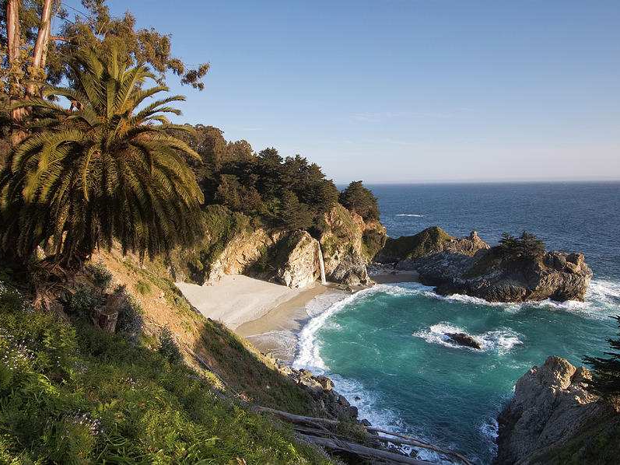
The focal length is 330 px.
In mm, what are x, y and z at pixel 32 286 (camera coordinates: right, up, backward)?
(-7669, -1495, -9224)

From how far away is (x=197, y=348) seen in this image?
579 inches

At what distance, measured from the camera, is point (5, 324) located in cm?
672

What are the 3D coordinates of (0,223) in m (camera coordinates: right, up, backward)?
(-8.05, 0.23, -8.69)

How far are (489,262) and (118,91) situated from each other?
4603 cm

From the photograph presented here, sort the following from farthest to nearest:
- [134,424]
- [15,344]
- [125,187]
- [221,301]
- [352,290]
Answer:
[352,290] → [221,301] → [125,187] → [15,344] → [134,424]

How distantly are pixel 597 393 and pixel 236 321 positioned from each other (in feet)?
91.7

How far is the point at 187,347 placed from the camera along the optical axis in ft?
45.5

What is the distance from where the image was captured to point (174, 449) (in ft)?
15.4

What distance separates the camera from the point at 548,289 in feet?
131

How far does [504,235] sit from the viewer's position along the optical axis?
43.3 metres

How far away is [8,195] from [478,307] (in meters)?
42.6

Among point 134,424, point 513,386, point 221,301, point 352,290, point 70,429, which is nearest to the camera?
point 70,429

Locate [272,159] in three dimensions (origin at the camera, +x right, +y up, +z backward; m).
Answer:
(-5.77, 11.25, -51.29)

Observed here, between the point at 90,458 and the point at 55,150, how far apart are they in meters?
7.19

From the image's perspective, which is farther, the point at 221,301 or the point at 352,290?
the point at 352,290

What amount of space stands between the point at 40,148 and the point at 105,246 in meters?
2.90

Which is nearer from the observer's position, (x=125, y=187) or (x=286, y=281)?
(x=125, y=187)

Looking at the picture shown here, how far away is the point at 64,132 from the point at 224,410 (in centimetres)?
766

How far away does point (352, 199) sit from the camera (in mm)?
56364

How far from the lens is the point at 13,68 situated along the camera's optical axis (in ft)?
31.0

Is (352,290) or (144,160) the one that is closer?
(144,160)

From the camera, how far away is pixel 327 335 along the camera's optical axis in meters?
31.8
